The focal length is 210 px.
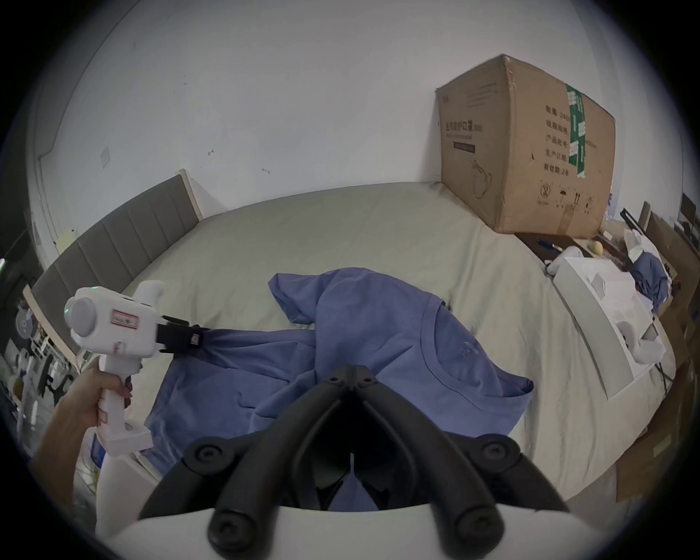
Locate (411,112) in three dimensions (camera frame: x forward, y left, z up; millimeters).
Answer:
(750, -292, 801)

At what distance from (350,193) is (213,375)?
33.28 inches

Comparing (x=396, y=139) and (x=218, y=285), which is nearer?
(x=218, y=285)

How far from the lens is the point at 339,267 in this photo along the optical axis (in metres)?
0.427

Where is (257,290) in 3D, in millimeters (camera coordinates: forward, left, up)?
(405, 191, -21)

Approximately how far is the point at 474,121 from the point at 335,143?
2.165ft

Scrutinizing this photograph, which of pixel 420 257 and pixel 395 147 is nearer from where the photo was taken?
pixel 420 257

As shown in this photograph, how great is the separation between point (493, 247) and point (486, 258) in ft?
0.206

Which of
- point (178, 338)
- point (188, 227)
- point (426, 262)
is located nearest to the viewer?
point (178, 338)

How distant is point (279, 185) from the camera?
3.414ft

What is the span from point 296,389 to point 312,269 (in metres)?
0.272

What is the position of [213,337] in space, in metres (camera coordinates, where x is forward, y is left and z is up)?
(0.294, 0.229, -0.096)

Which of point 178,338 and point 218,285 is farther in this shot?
point 218,285

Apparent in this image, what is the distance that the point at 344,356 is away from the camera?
0.233 meters

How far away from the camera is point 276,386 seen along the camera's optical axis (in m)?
0.227

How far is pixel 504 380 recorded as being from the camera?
18.1 cm

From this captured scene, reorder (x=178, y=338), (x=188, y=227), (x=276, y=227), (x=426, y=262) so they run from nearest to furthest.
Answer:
(x=178, y=338) < (x=426, y=262) < (x=276, y=227) < (x=188, y=227)

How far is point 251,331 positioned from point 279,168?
0.987m

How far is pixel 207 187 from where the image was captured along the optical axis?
1041 mm

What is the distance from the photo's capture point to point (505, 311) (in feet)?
0.891

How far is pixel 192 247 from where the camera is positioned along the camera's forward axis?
71.6 centimetres

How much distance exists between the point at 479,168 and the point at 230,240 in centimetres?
88.3

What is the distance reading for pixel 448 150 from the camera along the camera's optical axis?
744mm
